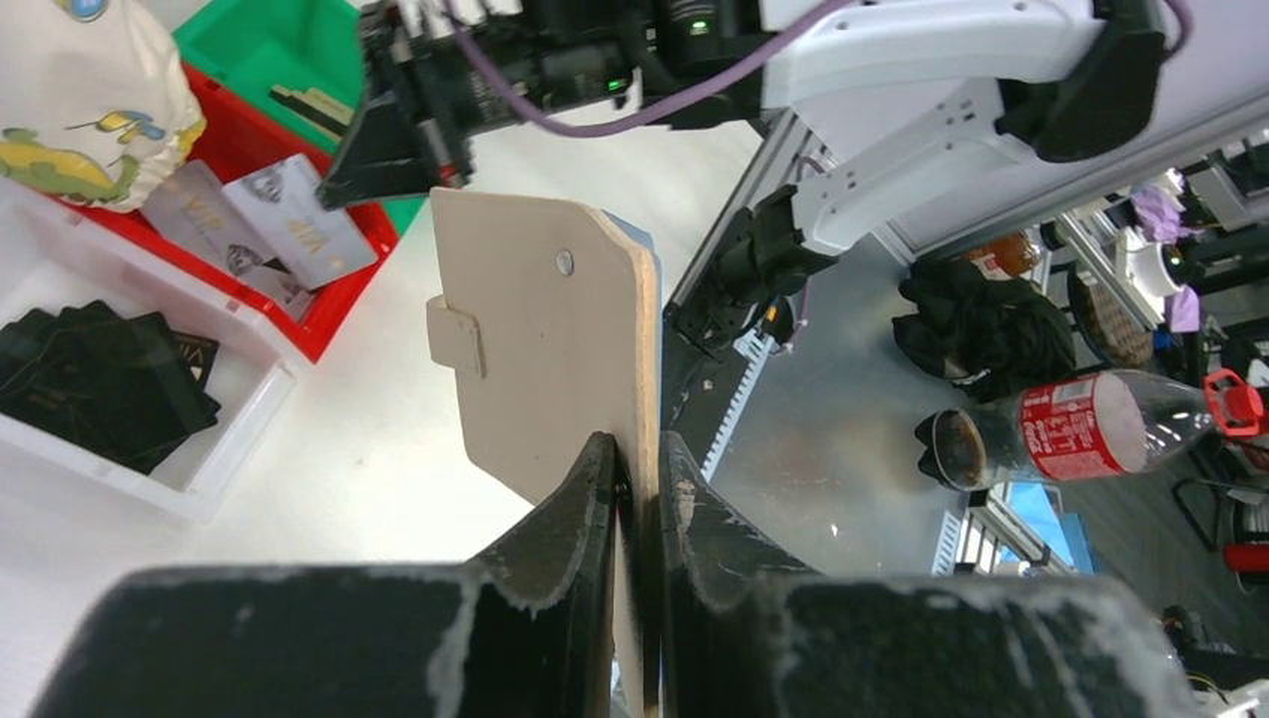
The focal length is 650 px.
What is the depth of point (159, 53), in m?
0.28
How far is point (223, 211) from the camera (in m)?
0.46
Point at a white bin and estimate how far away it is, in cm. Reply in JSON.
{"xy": [72, 265], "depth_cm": 40.4}
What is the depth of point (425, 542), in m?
0.49
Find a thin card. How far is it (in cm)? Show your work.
Location: (315, 238)
Endpoints: (262, 171), (337, 277)
Apparent size = √((337 − 262)² + (277 − 171)²) = 130 px
True size ≈ 8.2 cm
Distance = focal length × true size / apparent size = 650 × 8.2 / 130 = 41.0 cm
